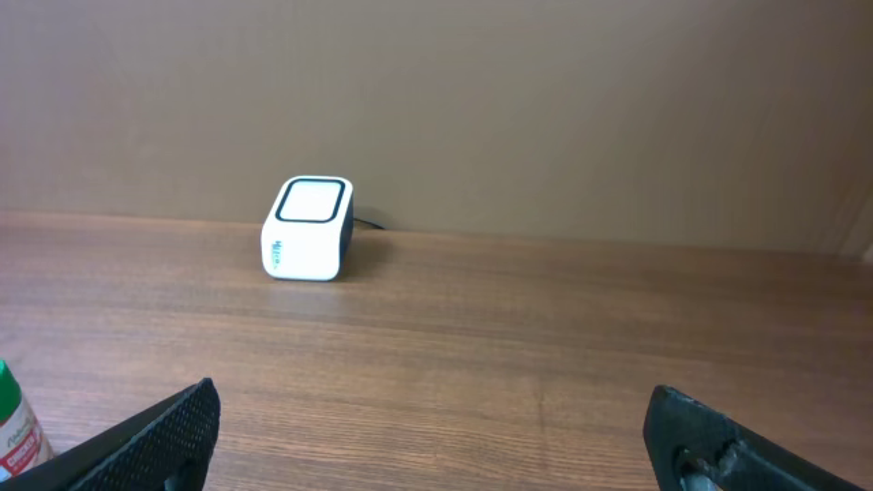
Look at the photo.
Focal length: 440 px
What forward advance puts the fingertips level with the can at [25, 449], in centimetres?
~10.1 cm.
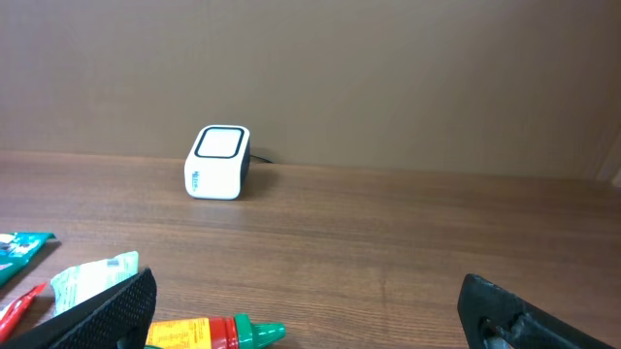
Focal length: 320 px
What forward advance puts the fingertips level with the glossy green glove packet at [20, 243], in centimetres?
~22.7 cm.
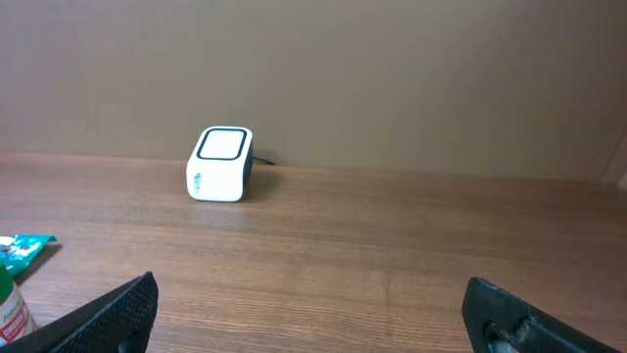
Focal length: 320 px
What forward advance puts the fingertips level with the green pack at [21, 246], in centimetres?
~22.7 cm.
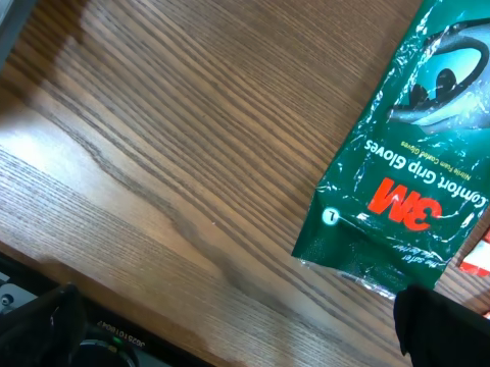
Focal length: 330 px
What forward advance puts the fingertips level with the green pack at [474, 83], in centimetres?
~17.4 cm.
